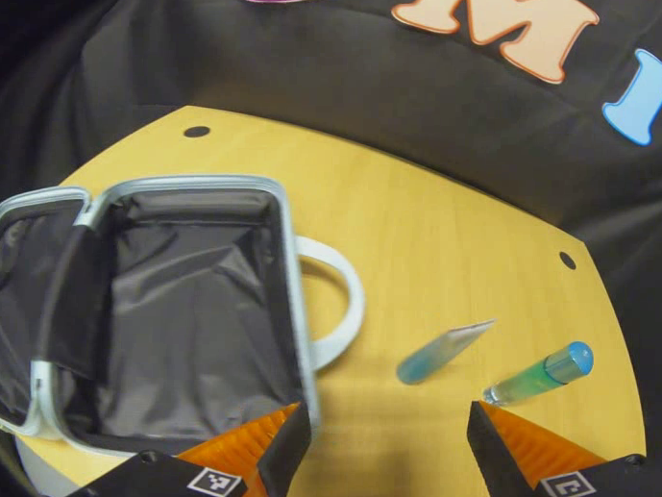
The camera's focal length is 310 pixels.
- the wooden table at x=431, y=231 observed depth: 0.454 metres
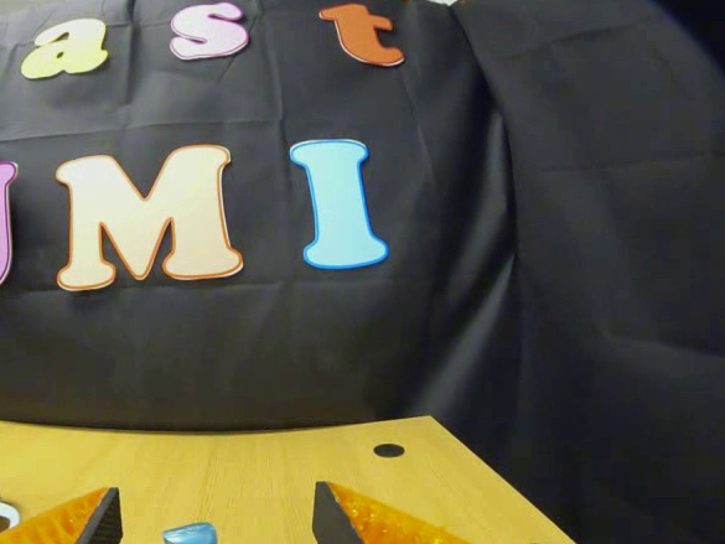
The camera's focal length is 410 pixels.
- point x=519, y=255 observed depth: 0.922 metres
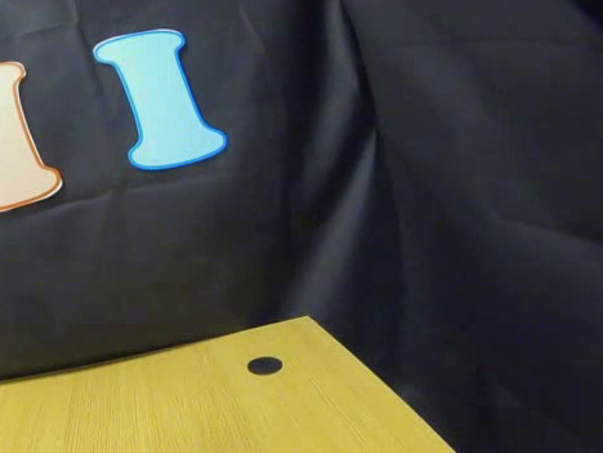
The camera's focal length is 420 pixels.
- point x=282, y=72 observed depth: 0.772 metres
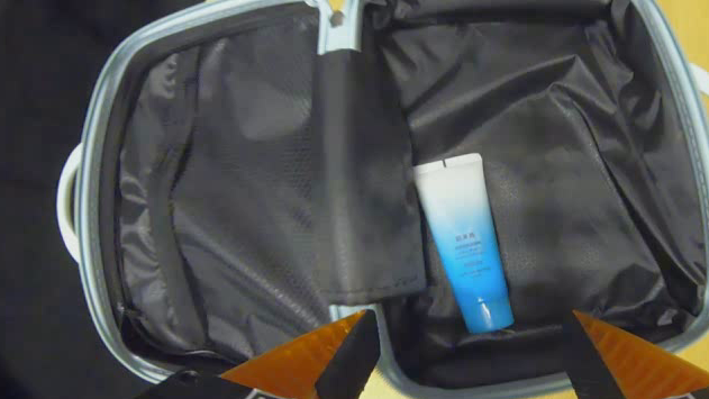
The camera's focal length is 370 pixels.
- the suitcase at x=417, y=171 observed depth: 0.231 metres
